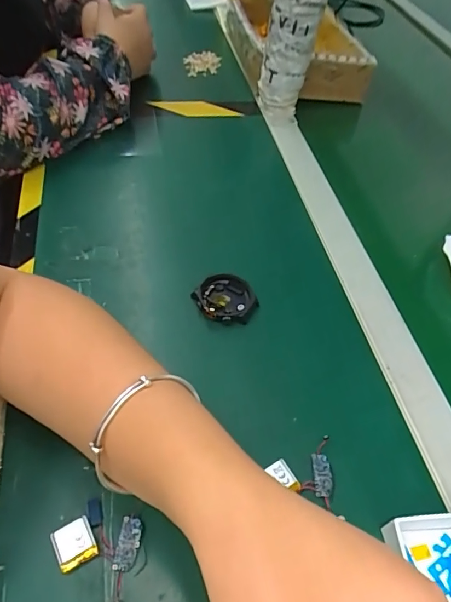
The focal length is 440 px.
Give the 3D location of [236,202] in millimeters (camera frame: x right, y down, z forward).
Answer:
(13, -119, 525)

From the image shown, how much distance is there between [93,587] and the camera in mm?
248

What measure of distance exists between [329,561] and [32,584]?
0.627 feet

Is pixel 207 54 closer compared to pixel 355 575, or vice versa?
pixel 355 575

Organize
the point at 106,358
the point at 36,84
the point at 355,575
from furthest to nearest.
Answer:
1. the point at 36,84
2. the point at 106,358
3. the point at 355,575

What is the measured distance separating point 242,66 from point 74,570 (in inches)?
26.83

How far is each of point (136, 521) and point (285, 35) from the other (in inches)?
21.40

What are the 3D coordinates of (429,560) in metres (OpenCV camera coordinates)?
(0.127, 0.161, 0.271)

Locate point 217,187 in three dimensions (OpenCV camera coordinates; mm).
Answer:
(-10, -139, 534)

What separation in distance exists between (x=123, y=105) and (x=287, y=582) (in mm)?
539

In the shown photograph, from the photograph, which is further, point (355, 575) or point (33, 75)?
point (33, 75)

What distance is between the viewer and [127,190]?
49.8 cm

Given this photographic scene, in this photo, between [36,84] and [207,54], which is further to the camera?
[207,54]

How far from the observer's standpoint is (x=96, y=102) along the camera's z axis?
0.533 metres

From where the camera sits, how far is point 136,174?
51.8cm

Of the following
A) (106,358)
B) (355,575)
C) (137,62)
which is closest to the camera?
(355,575)

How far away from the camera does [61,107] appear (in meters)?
0.489

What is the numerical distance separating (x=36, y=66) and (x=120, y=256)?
0.269 meters

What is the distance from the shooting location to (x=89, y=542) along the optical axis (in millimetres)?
259

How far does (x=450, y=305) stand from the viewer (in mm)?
435

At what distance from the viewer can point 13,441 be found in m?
0.289

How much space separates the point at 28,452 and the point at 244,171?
40.1 centimetres

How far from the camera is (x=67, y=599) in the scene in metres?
0.244
